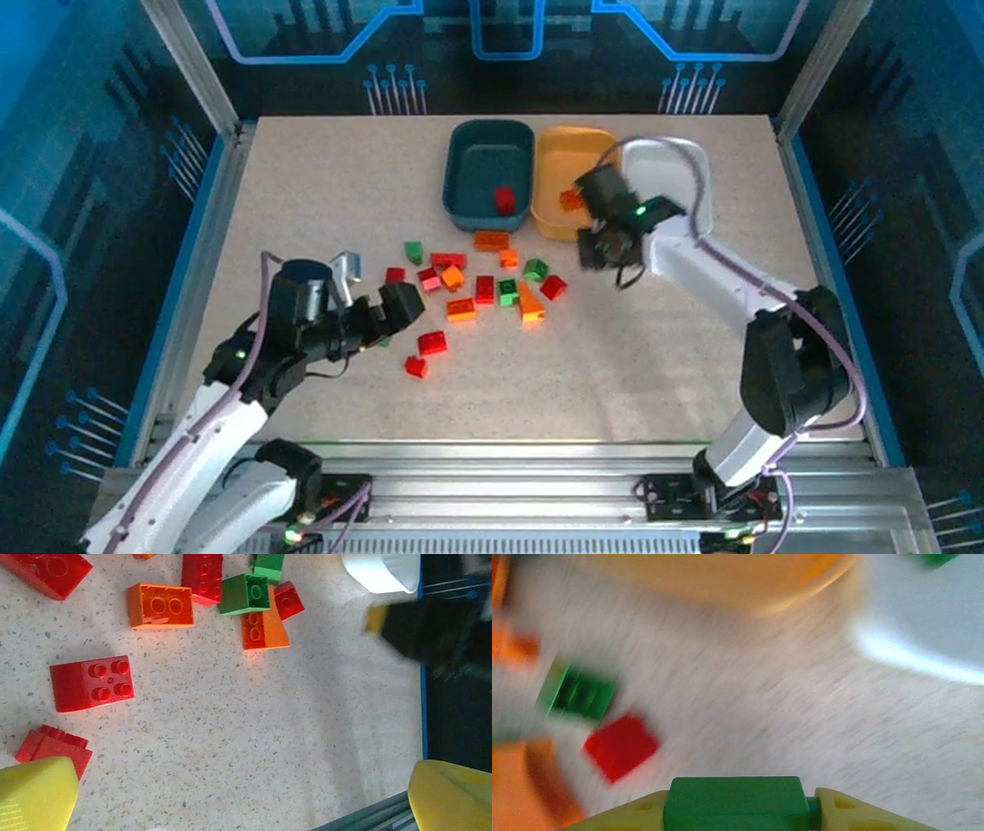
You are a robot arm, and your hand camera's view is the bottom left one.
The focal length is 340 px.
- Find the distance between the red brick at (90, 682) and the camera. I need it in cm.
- The camera is 22.4 centimeters from the red brick at (90, 682).
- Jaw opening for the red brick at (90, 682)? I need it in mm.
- Around 31 millimeters, I'd say.
